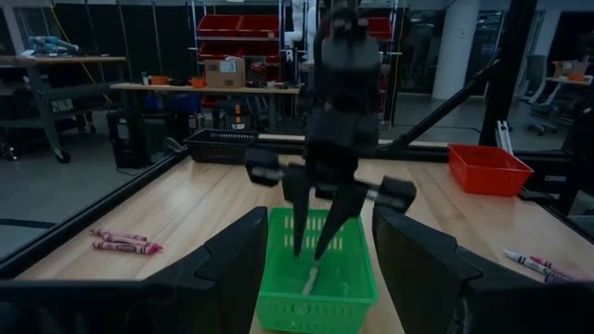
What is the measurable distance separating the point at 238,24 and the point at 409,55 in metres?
2.684

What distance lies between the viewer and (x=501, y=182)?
542mm

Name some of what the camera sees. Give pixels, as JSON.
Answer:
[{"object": "green tray", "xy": [316, 296]}]

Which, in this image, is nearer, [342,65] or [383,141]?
[342,65]

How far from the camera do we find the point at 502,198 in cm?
54.9

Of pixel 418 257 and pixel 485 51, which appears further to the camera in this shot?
pixel 485 51

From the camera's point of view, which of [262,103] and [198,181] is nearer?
[198,181]

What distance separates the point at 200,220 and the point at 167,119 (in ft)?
8.302

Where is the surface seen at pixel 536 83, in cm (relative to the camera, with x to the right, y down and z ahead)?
(325.9, -118.9, 407.1)

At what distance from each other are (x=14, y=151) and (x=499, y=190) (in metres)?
3.957

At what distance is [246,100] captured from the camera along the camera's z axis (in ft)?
9.572

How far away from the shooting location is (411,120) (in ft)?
14.393

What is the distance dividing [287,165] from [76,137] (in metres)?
4.271

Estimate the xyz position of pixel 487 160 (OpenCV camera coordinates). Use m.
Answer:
(0.405, -0.021, 0.640)

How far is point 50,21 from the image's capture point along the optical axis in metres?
3.541

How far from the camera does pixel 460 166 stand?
0.592 metres

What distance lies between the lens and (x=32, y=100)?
2881 millimetres

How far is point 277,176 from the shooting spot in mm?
323
